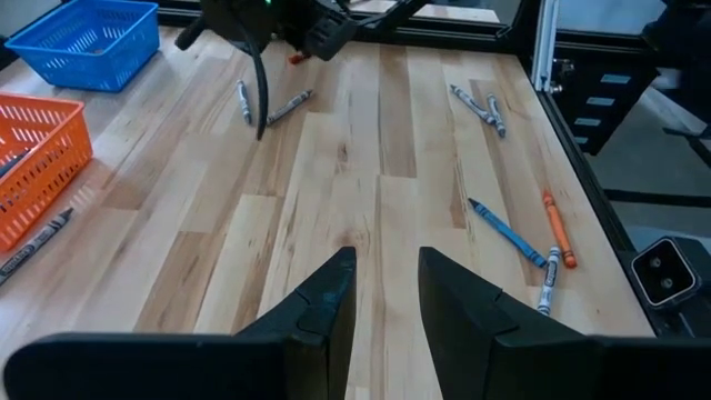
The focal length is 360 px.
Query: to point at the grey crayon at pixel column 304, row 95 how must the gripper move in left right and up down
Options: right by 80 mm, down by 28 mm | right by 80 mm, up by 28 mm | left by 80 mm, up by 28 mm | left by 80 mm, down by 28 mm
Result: left by 80 mm, up by 28 mm
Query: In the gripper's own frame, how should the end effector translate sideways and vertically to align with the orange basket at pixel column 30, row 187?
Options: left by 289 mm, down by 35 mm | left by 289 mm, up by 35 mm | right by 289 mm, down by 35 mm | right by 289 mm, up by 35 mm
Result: left by 289 mm, down by 35 mm
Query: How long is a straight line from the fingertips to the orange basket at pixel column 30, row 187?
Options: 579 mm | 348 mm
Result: 348 mm
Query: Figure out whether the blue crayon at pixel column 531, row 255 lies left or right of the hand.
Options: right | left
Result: right
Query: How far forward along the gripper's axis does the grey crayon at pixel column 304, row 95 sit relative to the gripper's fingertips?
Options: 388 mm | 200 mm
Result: 388 mm
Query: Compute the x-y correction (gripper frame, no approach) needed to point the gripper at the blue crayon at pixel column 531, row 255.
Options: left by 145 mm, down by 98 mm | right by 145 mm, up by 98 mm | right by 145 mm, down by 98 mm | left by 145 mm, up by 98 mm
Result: right by 145 mm, down by 98 mm
